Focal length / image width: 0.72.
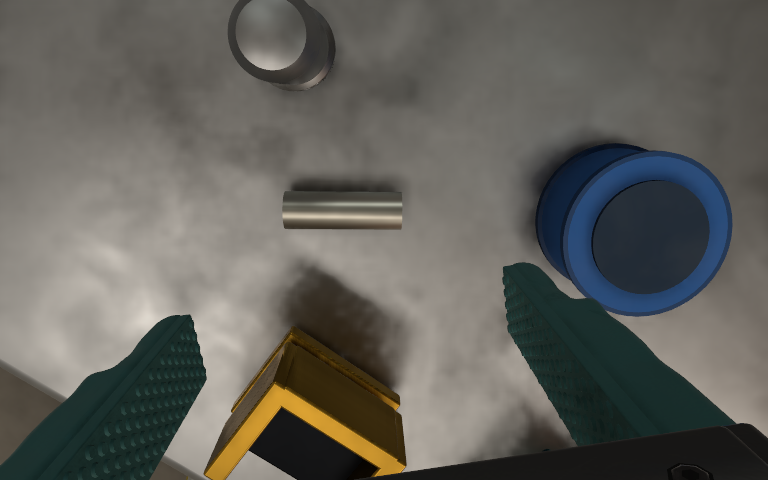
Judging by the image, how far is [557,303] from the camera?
14.1 cm

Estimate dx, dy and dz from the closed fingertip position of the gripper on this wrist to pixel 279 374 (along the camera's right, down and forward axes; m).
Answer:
(-0.053, 0.055, 0.157)

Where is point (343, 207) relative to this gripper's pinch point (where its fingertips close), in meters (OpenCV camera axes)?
(-0.017, -0.049, 0.190)

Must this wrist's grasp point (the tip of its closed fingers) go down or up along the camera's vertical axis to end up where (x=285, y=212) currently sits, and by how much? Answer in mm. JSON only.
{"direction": "up", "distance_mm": 46}

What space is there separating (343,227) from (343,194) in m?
0.02

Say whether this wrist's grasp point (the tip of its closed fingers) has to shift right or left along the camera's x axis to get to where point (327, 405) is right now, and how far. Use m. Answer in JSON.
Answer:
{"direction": "left", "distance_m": 0.024}

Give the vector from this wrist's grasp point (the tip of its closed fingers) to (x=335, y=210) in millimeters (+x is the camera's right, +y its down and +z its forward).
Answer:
(-22, -47, 190)

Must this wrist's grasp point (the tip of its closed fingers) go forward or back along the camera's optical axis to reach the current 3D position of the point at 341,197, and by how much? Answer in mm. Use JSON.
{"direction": "forward", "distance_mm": 193}

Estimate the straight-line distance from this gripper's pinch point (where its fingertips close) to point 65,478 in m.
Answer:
0.09

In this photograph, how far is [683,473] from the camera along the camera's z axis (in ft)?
0.21

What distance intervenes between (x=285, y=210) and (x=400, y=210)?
77 millimetres

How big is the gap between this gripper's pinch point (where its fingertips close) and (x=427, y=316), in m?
0.24

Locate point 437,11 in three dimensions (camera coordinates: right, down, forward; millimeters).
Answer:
(35, -150, 368)

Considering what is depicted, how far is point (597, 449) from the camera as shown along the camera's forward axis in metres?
0.07

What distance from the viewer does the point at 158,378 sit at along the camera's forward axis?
0.493ft

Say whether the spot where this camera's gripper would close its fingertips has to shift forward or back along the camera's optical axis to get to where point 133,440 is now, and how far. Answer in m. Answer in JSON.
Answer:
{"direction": "back", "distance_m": 0.052}

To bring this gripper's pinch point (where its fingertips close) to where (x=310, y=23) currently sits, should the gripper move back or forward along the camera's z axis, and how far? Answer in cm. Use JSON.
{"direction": "forward", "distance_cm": 10.5}

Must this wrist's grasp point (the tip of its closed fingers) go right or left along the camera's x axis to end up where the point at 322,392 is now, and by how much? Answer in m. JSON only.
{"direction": "left", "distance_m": 0.028}

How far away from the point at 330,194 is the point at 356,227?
0.03 metres

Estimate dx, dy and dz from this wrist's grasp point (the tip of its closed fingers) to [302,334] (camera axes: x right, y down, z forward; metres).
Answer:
(-0.049, 0.042, 0.225)
